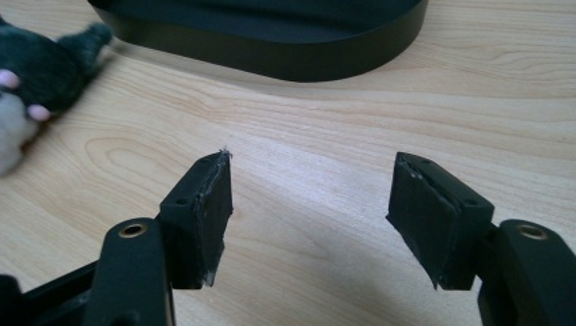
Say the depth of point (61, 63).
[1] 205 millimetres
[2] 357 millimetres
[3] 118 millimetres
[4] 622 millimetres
1
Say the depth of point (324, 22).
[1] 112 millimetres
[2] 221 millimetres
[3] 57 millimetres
2
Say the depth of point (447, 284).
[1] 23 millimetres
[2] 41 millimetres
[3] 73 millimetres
3
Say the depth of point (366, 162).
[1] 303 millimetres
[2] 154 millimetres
2
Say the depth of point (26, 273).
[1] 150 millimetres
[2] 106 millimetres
1
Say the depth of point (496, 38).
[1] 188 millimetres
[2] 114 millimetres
1
